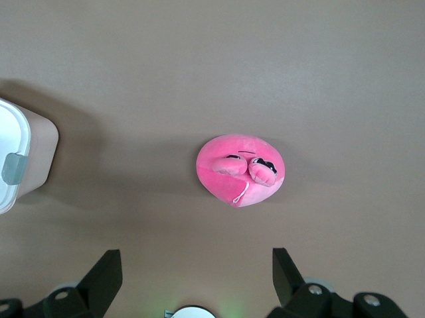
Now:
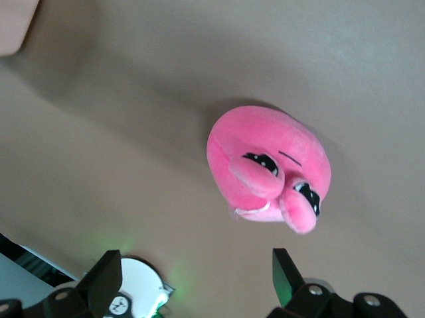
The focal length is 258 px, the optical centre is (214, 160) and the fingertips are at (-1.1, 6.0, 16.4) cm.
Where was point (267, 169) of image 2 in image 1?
[233, 158]
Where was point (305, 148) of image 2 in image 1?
[253, 143]
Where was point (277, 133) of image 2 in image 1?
[233, 142]
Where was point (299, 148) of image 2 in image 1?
[248, 144]
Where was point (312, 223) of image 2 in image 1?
[273, 176]
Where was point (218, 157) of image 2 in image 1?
[207, 174]
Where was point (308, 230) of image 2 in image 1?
[274, 182]
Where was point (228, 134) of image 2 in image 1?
[206, 157]
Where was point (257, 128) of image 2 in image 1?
[220, 145]
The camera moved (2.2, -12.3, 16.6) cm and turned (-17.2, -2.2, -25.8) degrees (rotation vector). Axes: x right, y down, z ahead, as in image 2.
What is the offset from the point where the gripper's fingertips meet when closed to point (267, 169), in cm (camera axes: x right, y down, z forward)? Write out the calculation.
In image 1: (233, 158)
Lens distortion: small
Corrected for the turn = (233, 158) rotated by (17.2, 2.2, 25.8) degrees = (260, 92)
Disparity in y = 92 - 169 = -77 px
Pixels from centre = 92 - 160 = -68 px
Depth = (focal length * move down - pixels from centre * move ahead) / disparity = (258 * (-12.3) - (-68) * 16.6) / (-77) = (-3173.4 - (-1128.8)) / (-77) = -2044.6 / (-77) = 26.6 cm
Right of the camera = (x - centre x) * depth / focal length = (267 - 214) * 26.6 / 258 = 5.5 cm
Down from the camera = (y - centre y) * depth / focal length = (169 - 160) * 26.6 / 258 = 0.9 cm
Offset = (right, down, depth) - fingertips = (5.5, 0.9, 26.6) - (-1.1, 6.0, 16.4) = (6.6, -5.1, 10.2) cm
Between the fingers? no
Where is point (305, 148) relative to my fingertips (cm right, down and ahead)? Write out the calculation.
In image 1: (253, 143)
Lens distortion: small
Corrected for the turn = (253, 143) rotated by (17.2, 2.2, 25.8) degrees = (287, 86)
Disparity in y = 86 - 148 = -62 px
Pixels from centre = 86 - 160 = -74 px
Depth = (focal length * move down - pixels from centre * move ahead) / disparity = (258 * (-12.3) - (-74) * 16.6) / (-62) = (-3173.4 - (-1228.4)) / (-62) = -1945 / (-62) = 31.4 cm
Right of the camera ≈ 11.2 cm
Down from the camera ≈ -1.4 cm
Offset = (right, down, depth) - fingertips = (11.2, -1.4, 31.4) - (-1.1, 6.0, 16.4) = (12.3, -7.4, 15.0) cm
Between the fingers? no
